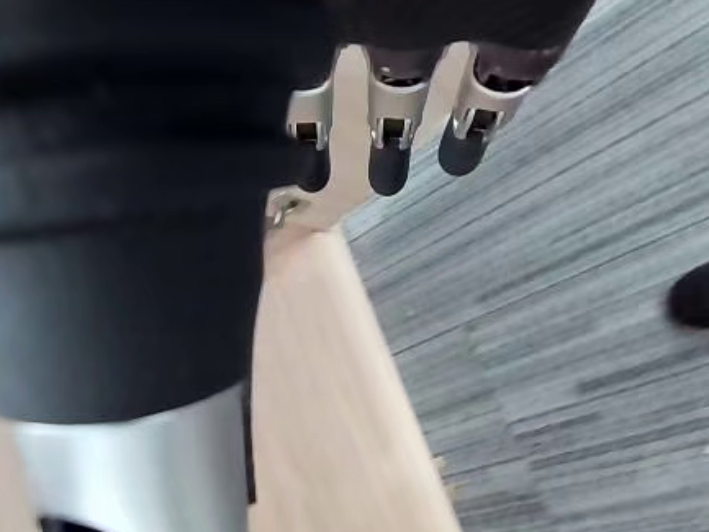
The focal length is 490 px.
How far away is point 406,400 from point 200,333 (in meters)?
0.647

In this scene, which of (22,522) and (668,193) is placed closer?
(22,522)

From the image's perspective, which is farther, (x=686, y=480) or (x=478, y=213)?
(x=478, y=213)

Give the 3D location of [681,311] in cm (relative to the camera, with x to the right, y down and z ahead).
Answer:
(32.9, 4.8, 52.5)

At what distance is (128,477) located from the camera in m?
0.063

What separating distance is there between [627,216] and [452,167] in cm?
48.5

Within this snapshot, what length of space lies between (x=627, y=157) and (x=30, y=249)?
616 mm

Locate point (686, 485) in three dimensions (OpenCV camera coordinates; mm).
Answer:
(336, 223, 512)

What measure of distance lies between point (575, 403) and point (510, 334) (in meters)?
0.103

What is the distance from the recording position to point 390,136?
16.2cm

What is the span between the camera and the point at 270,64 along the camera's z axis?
6.1cm

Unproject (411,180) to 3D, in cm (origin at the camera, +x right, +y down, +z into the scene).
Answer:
(7.7, -11.5, 68.9)

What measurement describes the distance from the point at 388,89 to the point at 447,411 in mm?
570

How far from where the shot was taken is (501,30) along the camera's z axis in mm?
89

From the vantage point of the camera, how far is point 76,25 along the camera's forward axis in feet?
0.152

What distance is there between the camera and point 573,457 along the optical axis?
0.565 m

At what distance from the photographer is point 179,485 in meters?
0.066

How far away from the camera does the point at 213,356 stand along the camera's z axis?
64 millimetres

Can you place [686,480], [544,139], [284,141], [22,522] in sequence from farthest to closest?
[544,139] > [686,480] > [22,522] > [284,141]

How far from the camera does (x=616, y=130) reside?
22.44 inches

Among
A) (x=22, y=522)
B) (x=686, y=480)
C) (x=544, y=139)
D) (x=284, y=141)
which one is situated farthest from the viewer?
(x=544, y=139)

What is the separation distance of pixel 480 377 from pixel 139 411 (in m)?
0.606
